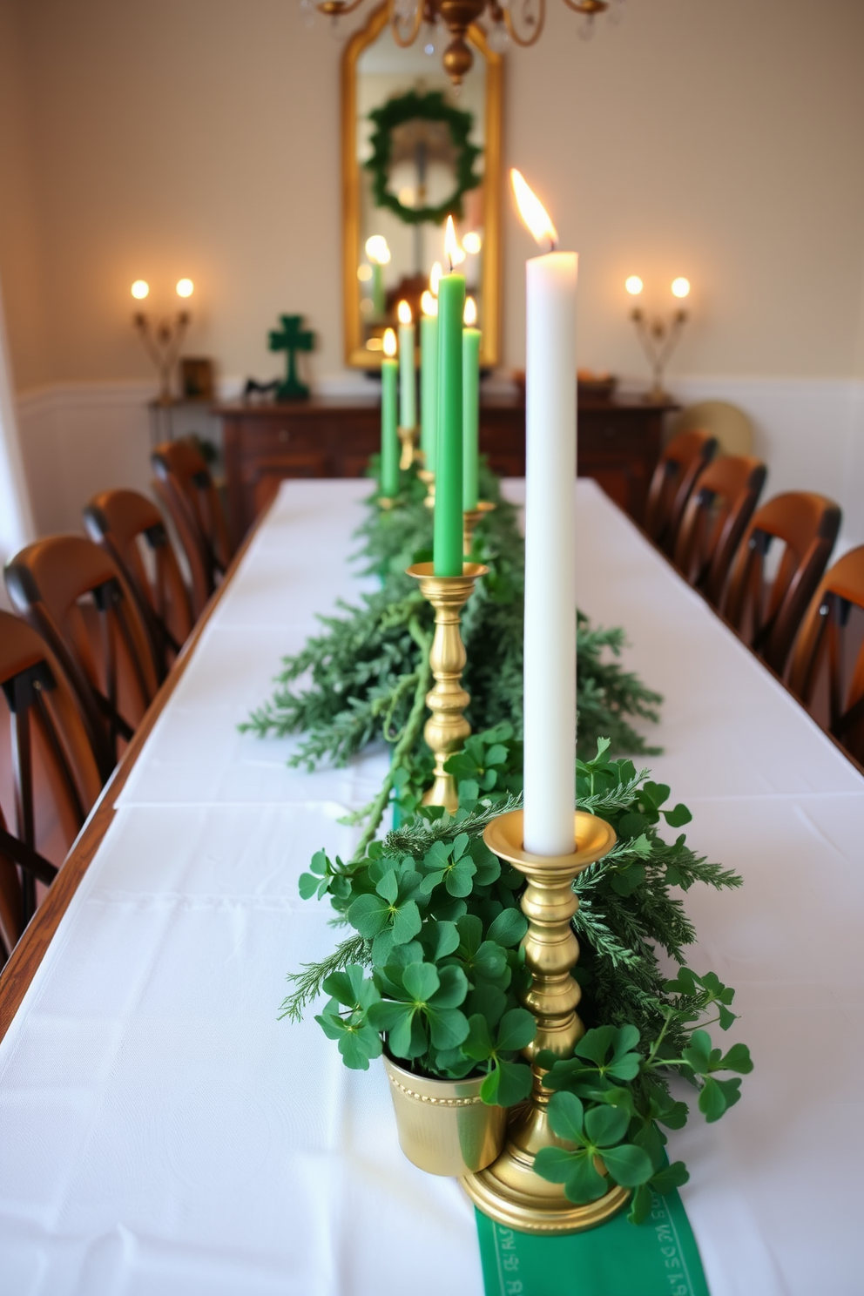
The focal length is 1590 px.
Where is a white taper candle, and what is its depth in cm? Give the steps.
Location: (550, 563)
Opposite edges: (545, 853), (556, 252)
Apparent size = √((556 - 545)² + (853 - 252)²) = 601 px
Real size ≈ 25.9 cm
Depth = focal length · real size / apparent size = 1590 · 25.9 / 601 = 68.5 cm
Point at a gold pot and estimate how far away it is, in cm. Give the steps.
Location: (444, 1123)
Opposite edges: (383, 1064), (495, 1157)
Apparent size = √((495 - 383)² + (1157 - 1064)²) = 146 px
Real size ≈ 6.8 cm
Depth = focal length · real size / apparent size = 1590 · 6.8 / 146 = 74.1 cm
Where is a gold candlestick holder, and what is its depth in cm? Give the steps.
Location: (555, 1032)
Opposite edges: (535, 1230), (578, 810)
Apparent size = √((578 - 535)² + (1230 - 810)²) = 422 px
Real size ≈ 19.8 cm
Depth = focal length · real size / apparent size = 1590 · 19.8 / 422 = 74.6 cm
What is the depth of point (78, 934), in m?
0.979
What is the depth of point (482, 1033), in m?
0.720
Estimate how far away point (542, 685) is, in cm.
70.0
